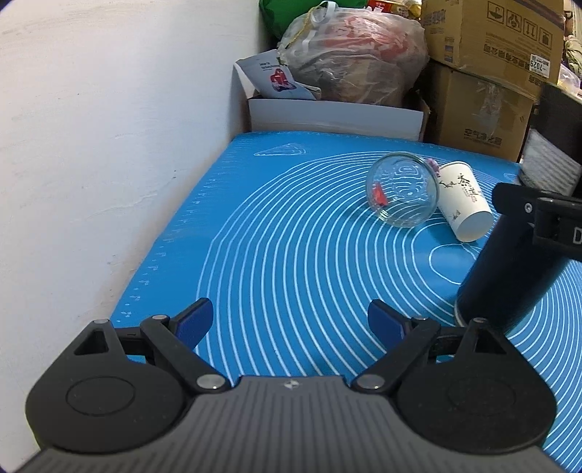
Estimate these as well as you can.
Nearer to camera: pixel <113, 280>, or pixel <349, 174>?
I'd say pixel <113, 280>.
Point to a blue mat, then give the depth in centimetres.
<291, 237>, 27.9cm
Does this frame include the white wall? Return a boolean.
True
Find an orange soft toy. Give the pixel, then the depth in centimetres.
I can't see the orange soft toy here.
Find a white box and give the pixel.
<335, 116>
